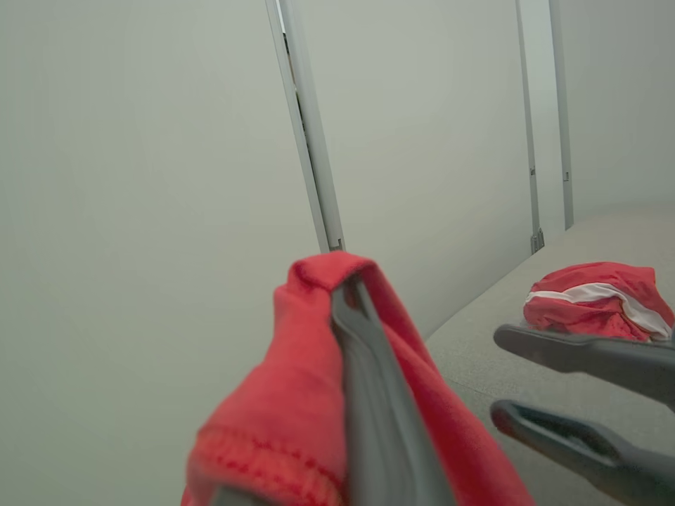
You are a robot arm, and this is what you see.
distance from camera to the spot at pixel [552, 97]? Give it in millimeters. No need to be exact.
1083
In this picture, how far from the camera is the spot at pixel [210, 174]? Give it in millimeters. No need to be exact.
595
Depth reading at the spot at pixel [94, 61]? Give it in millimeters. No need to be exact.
470
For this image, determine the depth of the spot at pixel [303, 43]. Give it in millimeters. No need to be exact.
670
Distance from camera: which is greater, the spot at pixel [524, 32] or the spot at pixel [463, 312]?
spot at pixel [524, 32]
